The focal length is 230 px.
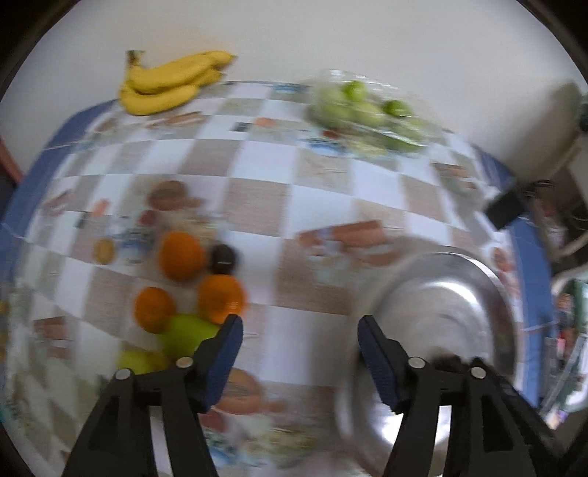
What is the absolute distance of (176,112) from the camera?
268 millimetres

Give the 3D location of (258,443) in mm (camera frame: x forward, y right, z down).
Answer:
(135, -32, 149)

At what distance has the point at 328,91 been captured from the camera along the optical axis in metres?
0.246

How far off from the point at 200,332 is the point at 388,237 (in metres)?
0.190

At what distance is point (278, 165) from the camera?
0.232 metres

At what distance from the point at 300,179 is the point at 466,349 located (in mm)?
260

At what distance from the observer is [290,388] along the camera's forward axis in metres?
0.157

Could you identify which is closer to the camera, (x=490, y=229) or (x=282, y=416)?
(x=282, y=416)

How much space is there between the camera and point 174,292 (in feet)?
0.572

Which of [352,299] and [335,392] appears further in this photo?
[352,299]

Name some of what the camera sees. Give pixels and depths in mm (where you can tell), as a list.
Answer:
- dark fruit (223, 259): 173 mm
- bananas (173, 81)

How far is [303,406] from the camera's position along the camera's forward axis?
0.152 metres

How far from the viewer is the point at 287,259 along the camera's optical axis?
0.196m

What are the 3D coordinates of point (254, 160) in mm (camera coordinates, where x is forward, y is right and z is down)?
(233, -49, -110)

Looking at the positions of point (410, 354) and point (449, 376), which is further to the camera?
point (410, 354)

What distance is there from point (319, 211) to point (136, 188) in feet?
0.709

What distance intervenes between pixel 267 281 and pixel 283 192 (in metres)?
0.092

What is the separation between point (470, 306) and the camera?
0.196 metres
